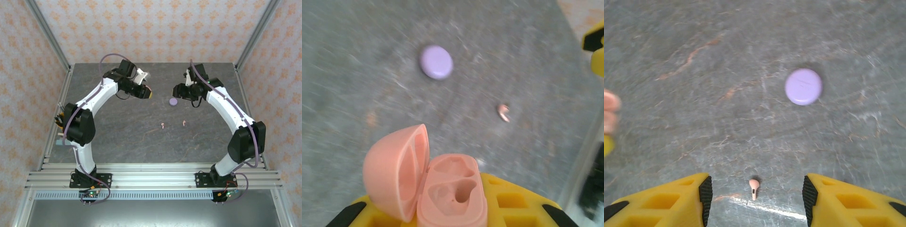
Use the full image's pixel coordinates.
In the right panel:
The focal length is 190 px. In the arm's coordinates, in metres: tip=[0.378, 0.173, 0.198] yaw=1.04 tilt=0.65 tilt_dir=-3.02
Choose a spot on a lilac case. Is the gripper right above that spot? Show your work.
Lilac case: pixel (803, 86)
Going straight down, the gripper lands at: (811, 143)
Gap right in the image ≈ -0.005 m
Gap up in the image ≈ 0.076 m
Image right, in the arm's axes = (cos(yaw), sin(yaw)) = (cos(1.04), sin(1.04)) = (0.506, 0.862)
Image up, in the arm's axes = (-sin(yaw), cos(yaw)) = (-0.862, 0.506)
Move = gap right · image right + gap up · image up = -0.005 · (0.506, 0.862) + 0.076 · (-0.862, 0.506) = (-0.068, 0.034) m
Goal = tip + move = (0.378, 0.173) + (-0.068, 0.034) = (0.310, 0.207) m
Distance to move = √((-0.068)² + 0.034²) = 0.076 m
Lined up (within 0.02 m)? 0.076 ≥ 0.02, so no
